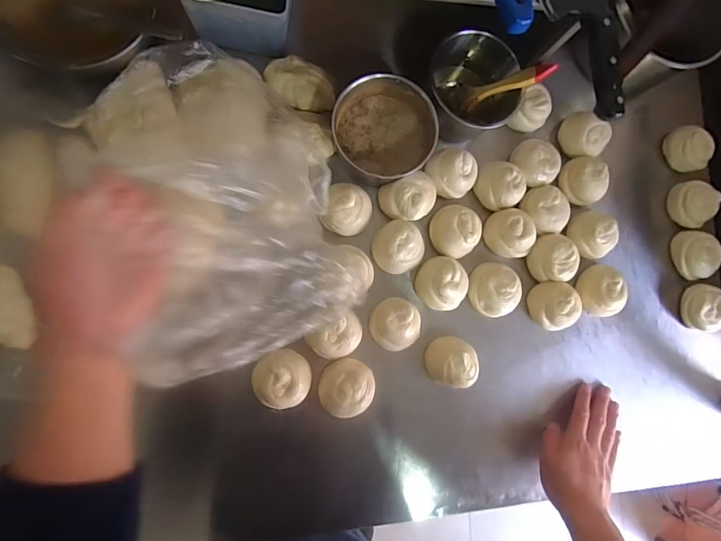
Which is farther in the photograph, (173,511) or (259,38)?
(173,511)

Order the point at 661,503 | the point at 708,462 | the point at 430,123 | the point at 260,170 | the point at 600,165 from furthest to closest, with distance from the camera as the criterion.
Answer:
the point at 661,503 > the point at 708,462 > the point at 600,165 > the point at 430,123 > the point at 260,170

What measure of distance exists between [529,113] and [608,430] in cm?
46.9

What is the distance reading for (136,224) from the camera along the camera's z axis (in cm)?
30.9

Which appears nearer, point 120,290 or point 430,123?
point 120,290

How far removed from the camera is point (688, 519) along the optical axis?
157.9 centimetres

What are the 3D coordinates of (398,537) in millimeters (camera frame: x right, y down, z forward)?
(127, 891, 1378)

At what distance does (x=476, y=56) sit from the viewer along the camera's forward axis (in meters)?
0.570

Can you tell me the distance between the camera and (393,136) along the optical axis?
57.3 cm

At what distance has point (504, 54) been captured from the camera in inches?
21.88

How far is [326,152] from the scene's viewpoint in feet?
1.851

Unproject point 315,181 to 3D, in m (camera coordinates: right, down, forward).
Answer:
(-0.057, -0.113, 0.526)

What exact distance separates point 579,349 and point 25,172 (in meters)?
0.798

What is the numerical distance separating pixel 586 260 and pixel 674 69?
11.45 inches

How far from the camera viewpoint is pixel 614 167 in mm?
874

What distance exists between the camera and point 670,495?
1.608 metres

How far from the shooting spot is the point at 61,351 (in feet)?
0.983

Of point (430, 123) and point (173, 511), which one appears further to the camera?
point (173, 511)

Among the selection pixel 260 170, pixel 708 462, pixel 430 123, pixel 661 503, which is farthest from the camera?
pixel 661 503

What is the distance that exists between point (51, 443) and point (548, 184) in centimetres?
64.1

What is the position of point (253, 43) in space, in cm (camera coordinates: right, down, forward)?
(-14.1, -30.0, 54.6)

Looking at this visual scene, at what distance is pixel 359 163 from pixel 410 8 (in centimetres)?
25.5
